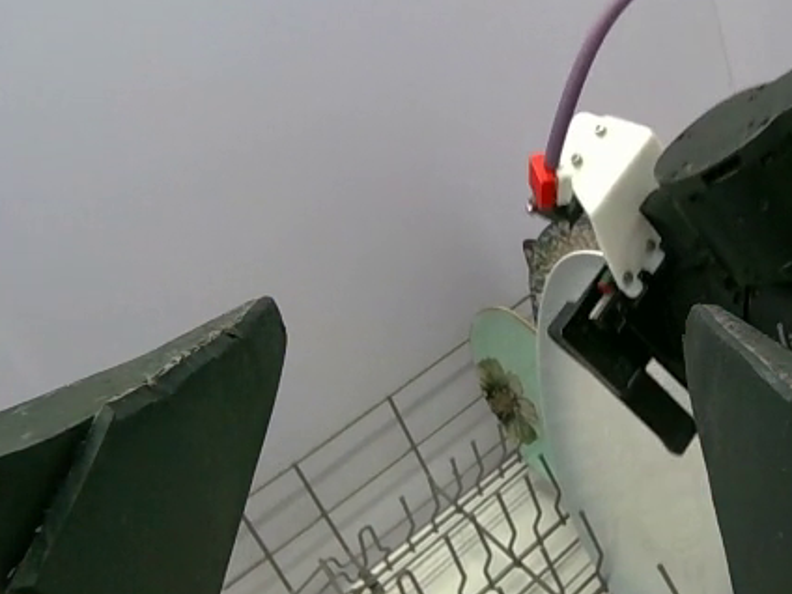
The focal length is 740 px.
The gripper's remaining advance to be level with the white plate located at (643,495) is 10.6 centimeters.
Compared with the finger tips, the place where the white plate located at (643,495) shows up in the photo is lower.
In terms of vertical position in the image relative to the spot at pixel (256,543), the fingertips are further up.
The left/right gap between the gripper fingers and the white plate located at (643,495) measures 10.2 centimeters right.
